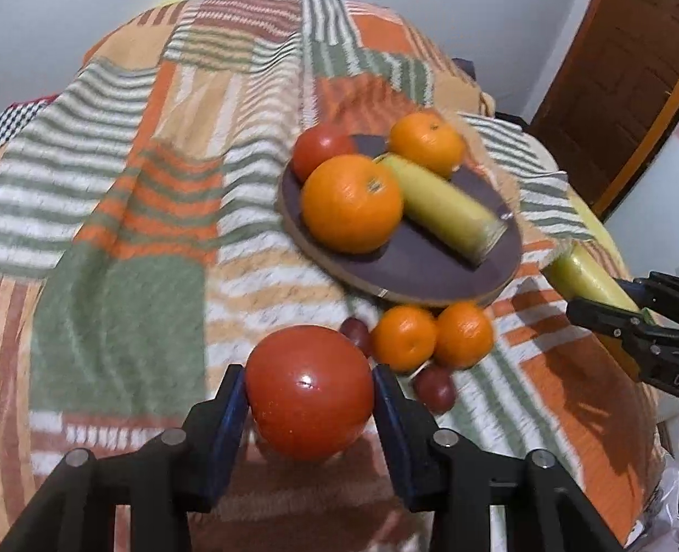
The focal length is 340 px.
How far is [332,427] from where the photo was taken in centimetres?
9.3

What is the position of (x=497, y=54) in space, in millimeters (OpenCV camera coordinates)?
(919, -1248, 1449)

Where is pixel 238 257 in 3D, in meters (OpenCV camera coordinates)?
(-0.062, -0.012, 0.203)

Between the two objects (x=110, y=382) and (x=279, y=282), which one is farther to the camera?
(x=279, y=282)

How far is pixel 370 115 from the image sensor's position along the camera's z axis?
1.144 feet

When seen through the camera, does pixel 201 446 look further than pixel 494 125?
No

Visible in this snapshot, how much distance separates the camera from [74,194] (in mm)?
202

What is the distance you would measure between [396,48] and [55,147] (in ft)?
1.77

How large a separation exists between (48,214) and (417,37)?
0.70m

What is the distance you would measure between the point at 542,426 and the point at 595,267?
104mm

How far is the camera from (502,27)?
129.1 centimetres

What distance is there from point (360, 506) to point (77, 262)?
0.20 metres

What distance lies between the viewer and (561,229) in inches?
12.02

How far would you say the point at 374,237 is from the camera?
198mm

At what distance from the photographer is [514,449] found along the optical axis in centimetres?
15.0

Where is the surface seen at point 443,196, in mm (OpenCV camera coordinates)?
(74, -56, 226)

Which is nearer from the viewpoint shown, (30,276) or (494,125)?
(30,276)

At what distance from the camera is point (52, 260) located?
0.18 m

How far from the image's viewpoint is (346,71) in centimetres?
40.2

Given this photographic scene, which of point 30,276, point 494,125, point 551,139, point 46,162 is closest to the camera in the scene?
point 30,276

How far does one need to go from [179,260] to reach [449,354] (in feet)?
0.55

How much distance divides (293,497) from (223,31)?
53.2cm

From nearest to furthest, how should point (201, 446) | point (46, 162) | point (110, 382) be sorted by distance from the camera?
point (201, 446)
point (110, 382)
point (46, 162)
